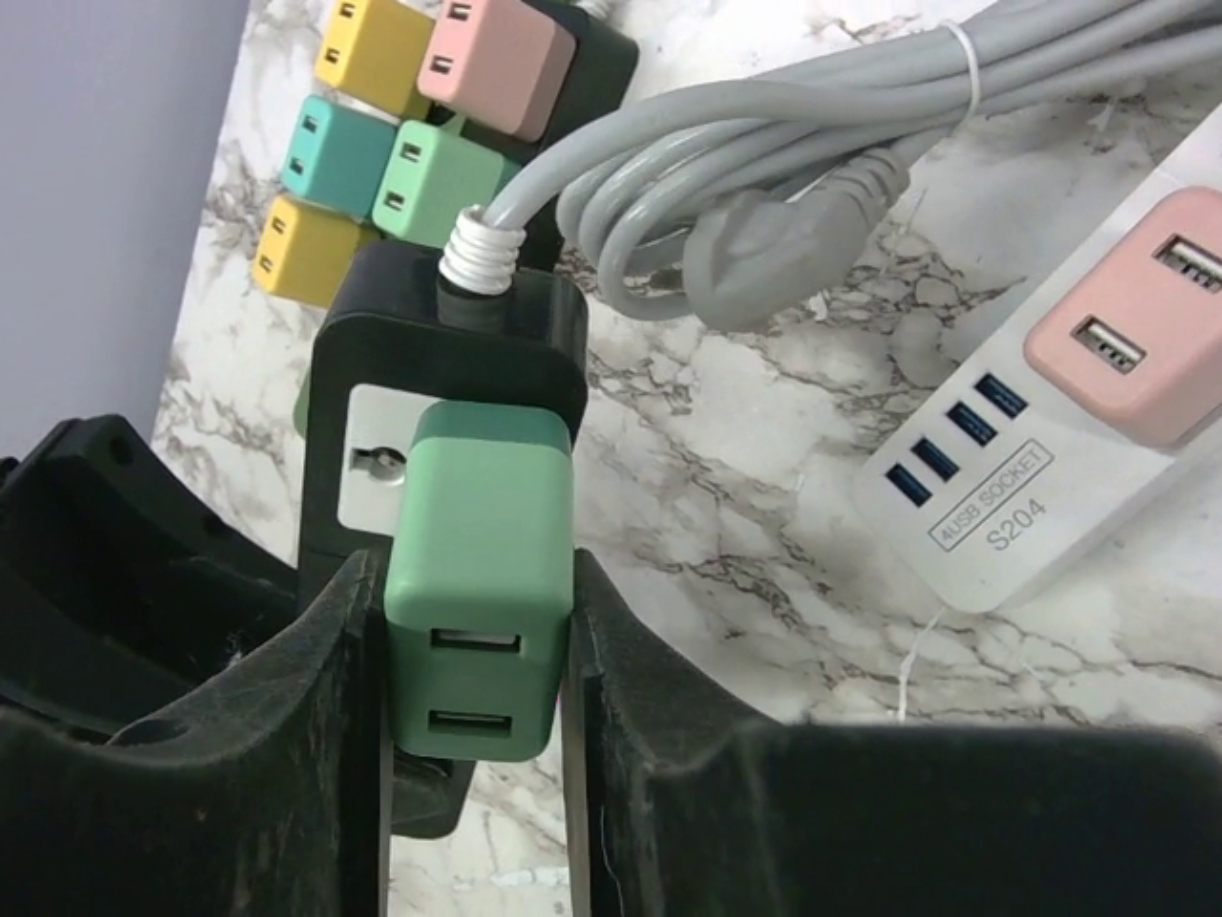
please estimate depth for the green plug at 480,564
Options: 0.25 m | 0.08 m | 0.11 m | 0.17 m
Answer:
0.11 m
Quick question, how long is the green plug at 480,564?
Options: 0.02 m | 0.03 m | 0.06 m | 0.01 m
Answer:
0.06 m
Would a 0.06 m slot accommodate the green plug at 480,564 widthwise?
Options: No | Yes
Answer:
Yes
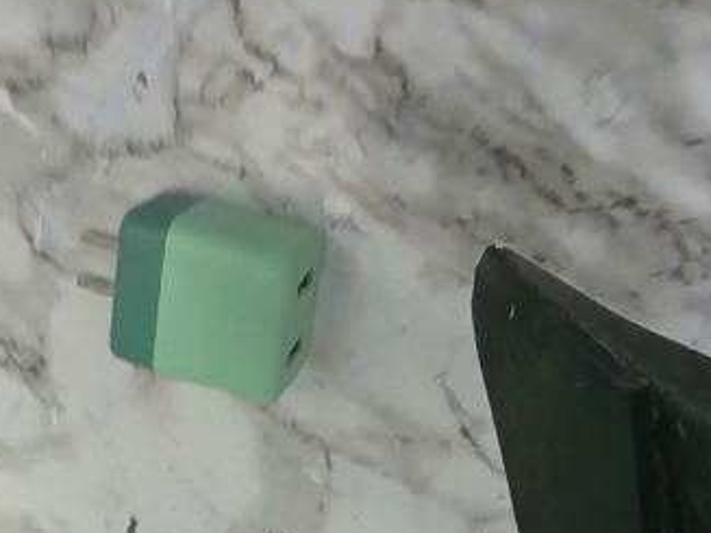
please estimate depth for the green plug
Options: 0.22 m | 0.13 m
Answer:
0.22 m
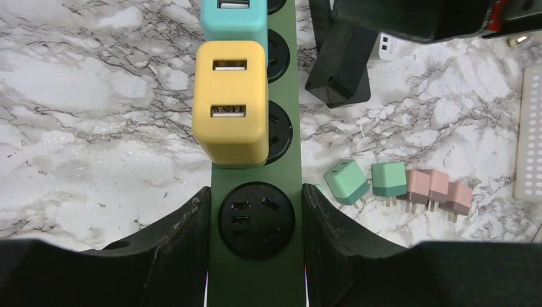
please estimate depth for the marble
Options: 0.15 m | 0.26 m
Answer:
0.26 m
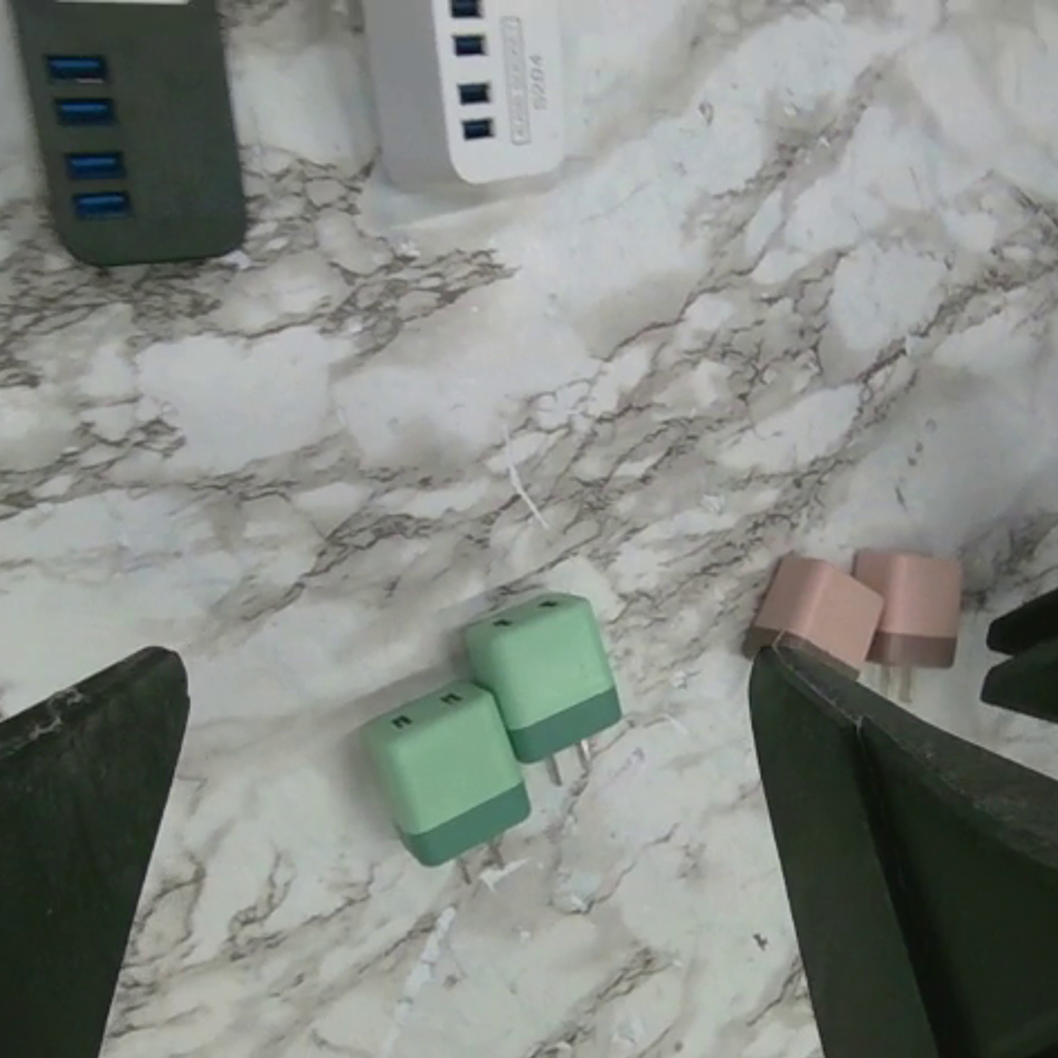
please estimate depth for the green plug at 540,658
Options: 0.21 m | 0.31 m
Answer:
0.31 m
